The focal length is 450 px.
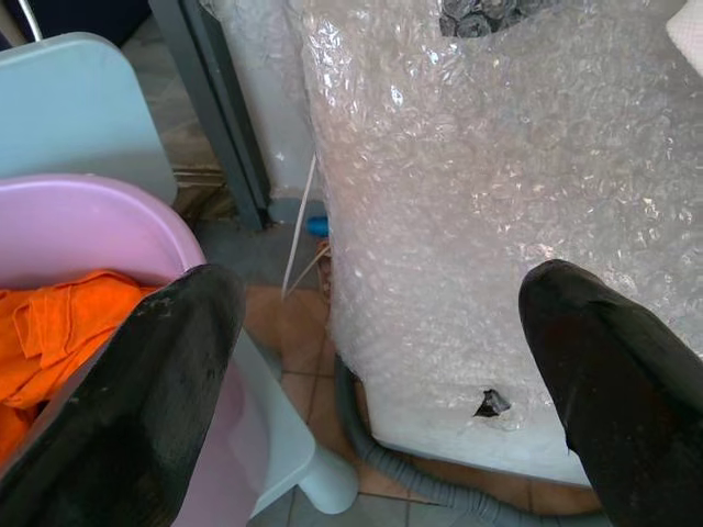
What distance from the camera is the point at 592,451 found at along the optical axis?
0.073 m

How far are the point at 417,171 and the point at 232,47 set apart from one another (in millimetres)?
722

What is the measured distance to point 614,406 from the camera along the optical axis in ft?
0.218

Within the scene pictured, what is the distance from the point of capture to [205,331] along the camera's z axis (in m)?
0.080

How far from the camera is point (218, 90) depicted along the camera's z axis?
799 mm

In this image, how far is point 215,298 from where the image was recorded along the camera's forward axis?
0.087 metres

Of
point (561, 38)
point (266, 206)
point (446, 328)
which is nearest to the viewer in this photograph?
point (561, 38)

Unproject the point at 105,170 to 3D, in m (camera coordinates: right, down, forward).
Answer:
(-0.242, -0.089, 0.434)

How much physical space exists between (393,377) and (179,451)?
0.237 meters

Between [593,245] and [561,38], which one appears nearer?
[561,38]

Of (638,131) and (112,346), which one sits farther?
(638,131)

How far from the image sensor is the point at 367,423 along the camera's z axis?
79.7 cm

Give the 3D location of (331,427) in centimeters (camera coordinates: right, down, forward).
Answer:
(-4.1, 30.0, 80.9)

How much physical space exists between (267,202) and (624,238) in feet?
2.881

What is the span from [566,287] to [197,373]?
6.9 cm

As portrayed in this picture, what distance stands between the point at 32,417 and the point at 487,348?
1.102ft

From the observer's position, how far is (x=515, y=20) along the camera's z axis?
0.130 meters

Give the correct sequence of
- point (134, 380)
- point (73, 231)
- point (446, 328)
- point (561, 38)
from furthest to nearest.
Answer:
point (73, 231) → point (446, 328) → point (561, 38) → point (134, 380)

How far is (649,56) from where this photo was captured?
0.416 ft

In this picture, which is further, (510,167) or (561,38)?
(510,167)

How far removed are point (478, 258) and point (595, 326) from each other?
129 millimetres

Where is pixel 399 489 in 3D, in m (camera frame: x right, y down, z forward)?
(0.076, 0.381, 0.746)

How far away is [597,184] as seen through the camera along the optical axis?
0.157 meters
